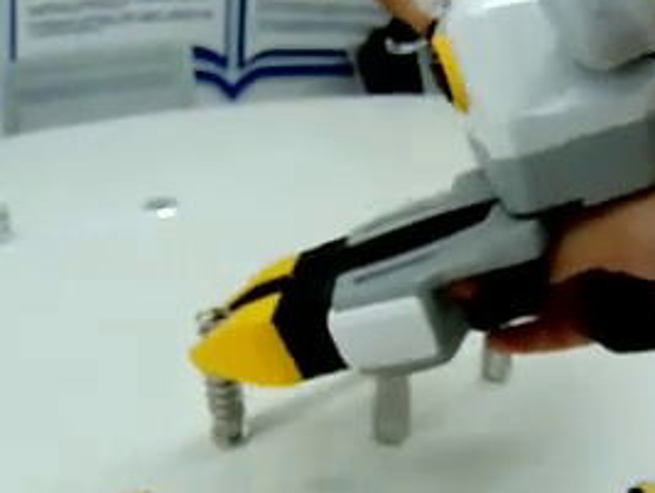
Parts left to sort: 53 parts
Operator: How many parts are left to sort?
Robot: 53 parts
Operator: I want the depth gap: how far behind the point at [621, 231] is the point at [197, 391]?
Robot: 11.7 centimeters
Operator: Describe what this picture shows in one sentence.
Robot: A hand holds a grey and white gripper with a yellow tip at a metal spring on a white surface, with grey pegs nearby and printed pages in the background.
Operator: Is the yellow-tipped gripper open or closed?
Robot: The gripper looks closed, or nearly so, around the coiled metal piece.
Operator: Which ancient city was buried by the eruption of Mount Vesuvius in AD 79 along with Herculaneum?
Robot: Pompeii
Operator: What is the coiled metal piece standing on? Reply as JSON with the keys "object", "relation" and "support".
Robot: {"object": "coiled metal piece", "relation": "on", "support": "white surface"}
